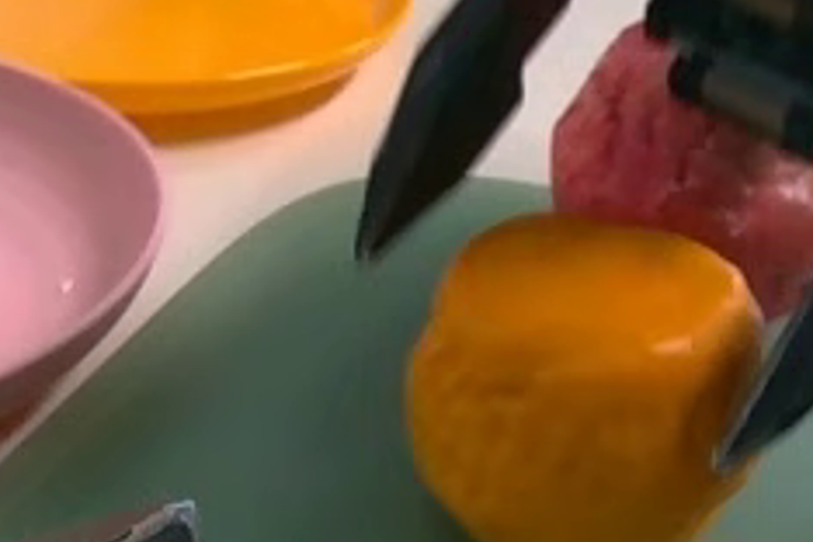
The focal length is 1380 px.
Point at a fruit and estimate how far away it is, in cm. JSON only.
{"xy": [581, 366], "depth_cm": 23.0}
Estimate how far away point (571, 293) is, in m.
0.239
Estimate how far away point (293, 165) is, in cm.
39.7
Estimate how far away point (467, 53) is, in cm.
26.8
